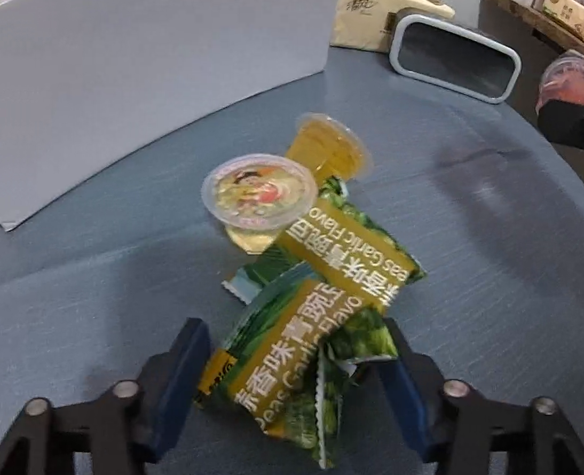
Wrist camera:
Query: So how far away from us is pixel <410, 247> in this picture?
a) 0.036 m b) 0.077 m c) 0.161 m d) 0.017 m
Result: c
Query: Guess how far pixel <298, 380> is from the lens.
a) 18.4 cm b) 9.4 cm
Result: b
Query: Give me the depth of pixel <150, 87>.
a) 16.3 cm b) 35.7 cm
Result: a
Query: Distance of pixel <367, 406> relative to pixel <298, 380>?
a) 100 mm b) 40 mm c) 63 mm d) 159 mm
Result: b
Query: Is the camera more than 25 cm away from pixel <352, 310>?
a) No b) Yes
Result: a
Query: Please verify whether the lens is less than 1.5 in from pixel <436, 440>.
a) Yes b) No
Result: b
